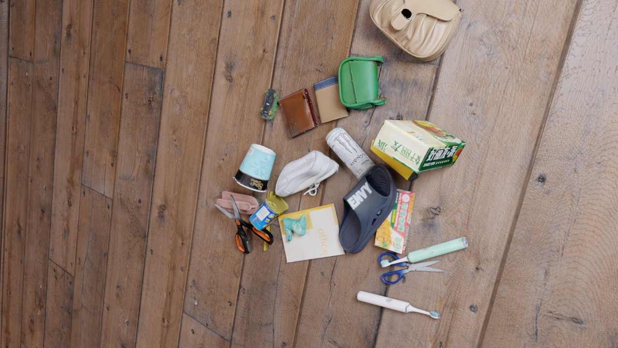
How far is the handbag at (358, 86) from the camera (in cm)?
112.6
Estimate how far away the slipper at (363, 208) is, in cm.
112.3
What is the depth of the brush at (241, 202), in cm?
139.2
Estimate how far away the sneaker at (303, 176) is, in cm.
124.3
